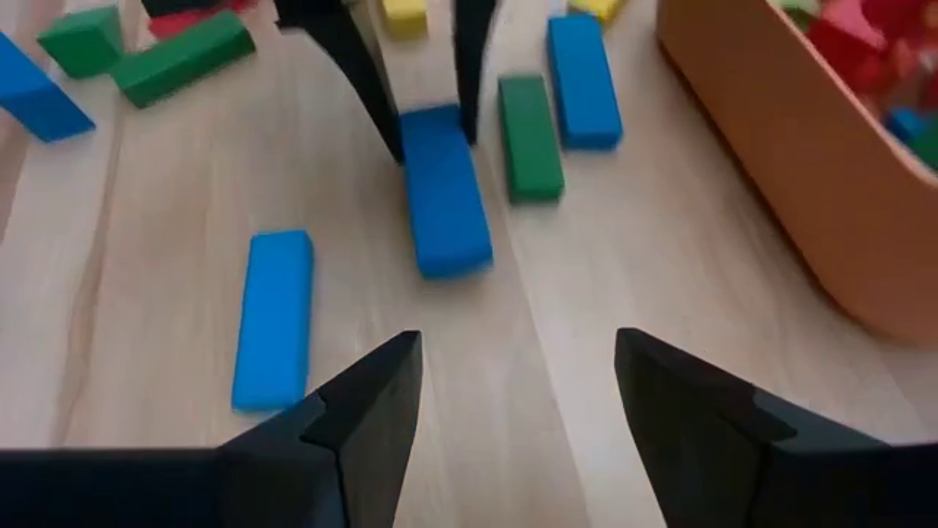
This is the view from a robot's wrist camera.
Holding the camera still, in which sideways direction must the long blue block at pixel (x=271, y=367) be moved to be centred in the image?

right

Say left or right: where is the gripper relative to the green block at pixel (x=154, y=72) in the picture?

right

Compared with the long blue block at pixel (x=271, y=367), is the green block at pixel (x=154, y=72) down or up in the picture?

up

